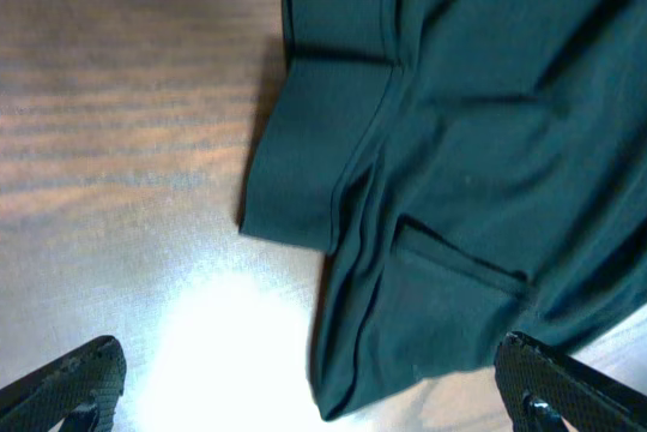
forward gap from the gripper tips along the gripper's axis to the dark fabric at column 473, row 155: 219 millimeters
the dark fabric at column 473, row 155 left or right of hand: Right
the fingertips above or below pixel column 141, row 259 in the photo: Below
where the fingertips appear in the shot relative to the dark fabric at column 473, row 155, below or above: Below
